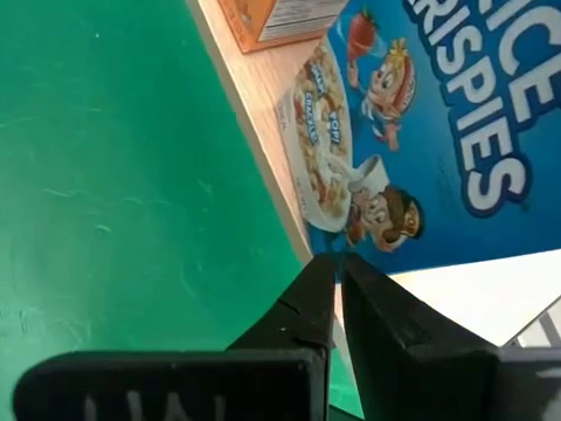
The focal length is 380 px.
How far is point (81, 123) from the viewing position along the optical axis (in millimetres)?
268

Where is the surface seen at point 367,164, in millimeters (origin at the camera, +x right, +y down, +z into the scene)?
(24, -13, 103)

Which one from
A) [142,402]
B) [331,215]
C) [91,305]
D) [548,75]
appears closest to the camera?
[142,402]

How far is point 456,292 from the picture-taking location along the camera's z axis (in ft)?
0.532

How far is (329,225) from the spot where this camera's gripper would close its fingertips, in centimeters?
2.2

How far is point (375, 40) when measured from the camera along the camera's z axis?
0.303ft

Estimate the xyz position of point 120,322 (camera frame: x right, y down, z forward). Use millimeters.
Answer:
(-101, 71, 249)

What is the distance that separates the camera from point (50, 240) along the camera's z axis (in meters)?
0.246

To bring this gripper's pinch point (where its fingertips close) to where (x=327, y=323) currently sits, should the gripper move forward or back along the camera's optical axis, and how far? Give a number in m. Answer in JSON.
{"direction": "back", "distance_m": 0.042}

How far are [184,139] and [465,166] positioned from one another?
24.6cm

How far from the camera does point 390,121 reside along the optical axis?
0.092 m

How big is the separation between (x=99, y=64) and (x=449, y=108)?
10.90 inches

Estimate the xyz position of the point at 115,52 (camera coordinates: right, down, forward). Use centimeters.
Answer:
(-12.2, -11.8, 28.8)

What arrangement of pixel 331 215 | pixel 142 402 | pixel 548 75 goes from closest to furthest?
pixel 142 402, pixel 548 75, pixel 331 215

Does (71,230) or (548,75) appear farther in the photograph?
(71,230)

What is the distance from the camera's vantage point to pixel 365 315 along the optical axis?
77 millimetres

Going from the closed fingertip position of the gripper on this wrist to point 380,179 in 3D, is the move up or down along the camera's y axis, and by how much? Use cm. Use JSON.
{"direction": "up", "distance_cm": 2.6}

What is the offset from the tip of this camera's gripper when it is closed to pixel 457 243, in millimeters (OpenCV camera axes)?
(21, -10, -28)

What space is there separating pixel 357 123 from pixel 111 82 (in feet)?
0.782

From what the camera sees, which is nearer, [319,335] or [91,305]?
[319,335]

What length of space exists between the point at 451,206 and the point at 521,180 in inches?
0.66

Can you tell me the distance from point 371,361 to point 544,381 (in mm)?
44

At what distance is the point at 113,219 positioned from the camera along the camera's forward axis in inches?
10.29

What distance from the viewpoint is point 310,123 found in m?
0.127

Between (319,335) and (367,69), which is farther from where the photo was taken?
(367,69)

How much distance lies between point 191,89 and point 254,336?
27.4 centimetres

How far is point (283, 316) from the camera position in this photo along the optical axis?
69 millimetres
